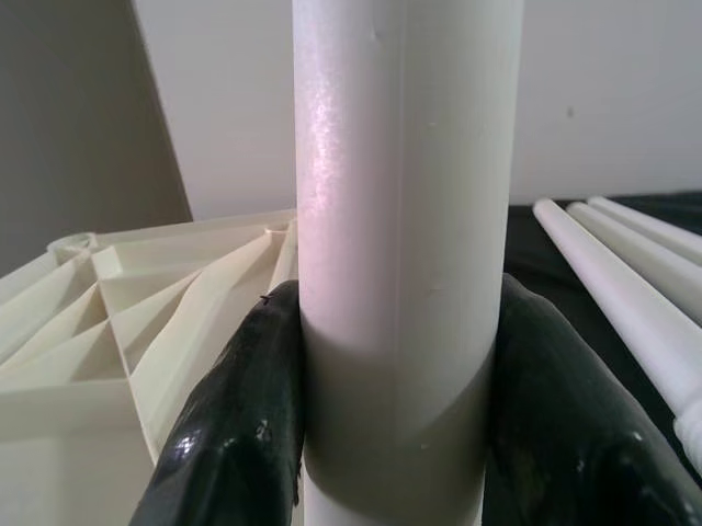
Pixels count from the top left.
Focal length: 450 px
<question>What distance separates pixel (463, 109) from pixel (366, 274) (centimeters)? Round it. Tell me briefly.</question>
<answer>It comes to 3 cm.</answer>
<question>How far off is pixel (380, 112) from whoever took this picture (centimeters)? Round it. Tell me briefly.</question>
<answer>It's 6 cm away.</answer>
<question>what is distance of pixel (474, 469) to the camera
Use centimeters. Round it. Tell me briefly.</question>
<answer>Pixel (474, 469) sits about 7 cm away.</answer>
<question>Can you estimate how far pixel (380, 112) is from pixel (400, 237) (centimeters)? Round it. Tell me briefly.</question>
<answer>Just about 2 cm.</answer>
<question>10 cm — is pixel (400, 237) closer than that to the camera?</question>
<answer>Yep</answer>
<question>depth of pixel (488, 198)
Use centimeters. Round it. Tell me briefly.</question>
<answer>Around 7 cm.</answer>
<question>If I'm looking through this camera, how far away is pixel (463, 109) (centimeters)? Round it. Tell me briefly.</question>
<answer>6 cm from the camera.</answer>
